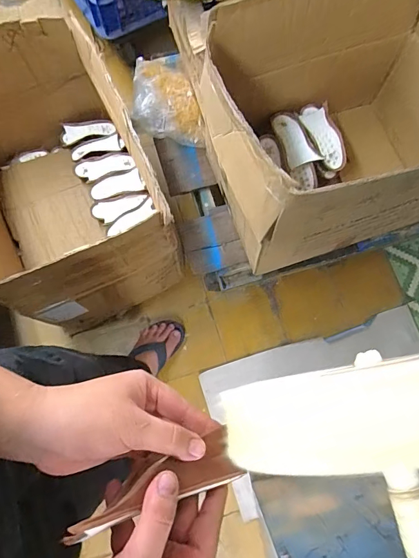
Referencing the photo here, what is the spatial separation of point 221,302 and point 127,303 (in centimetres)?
31.5

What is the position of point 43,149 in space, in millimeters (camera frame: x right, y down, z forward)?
(-567, -441, 1366)

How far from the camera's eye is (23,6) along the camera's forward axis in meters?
1.701

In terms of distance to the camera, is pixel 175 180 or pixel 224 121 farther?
pixel 175 180

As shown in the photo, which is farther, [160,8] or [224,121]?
[160,8]

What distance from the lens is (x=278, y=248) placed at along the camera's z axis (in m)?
0.849

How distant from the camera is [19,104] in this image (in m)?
1.200

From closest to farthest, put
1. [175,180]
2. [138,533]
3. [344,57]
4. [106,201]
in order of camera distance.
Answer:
[138,533], [344,57], [175,180], [106,201]

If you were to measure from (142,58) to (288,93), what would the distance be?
1.559ft

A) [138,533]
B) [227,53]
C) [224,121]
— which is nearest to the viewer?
[138,533]

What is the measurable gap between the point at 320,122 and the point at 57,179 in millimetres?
837

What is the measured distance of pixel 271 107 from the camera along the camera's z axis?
1.026m

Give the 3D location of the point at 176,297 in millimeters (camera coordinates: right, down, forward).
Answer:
(-106, 60, 1303)

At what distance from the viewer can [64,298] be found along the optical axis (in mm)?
987

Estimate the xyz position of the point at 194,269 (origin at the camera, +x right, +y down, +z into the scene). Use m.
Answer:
(-0.039, -0.026, 1.037)

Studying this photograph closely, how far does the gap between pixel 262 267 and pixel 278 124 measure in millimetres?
372

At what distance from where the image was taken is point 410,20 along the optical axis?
34.95 inches

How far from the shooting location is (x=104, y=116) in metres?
1.390

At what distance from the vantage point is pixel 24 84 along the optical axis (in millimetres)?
1148

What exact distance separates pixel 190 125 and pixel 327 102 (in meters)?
0.370

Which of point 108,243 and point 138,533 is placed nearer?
point 138,533

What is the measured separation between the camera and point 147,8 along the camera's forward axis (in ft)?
4.301

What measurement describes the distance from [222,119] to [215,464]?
607 mm
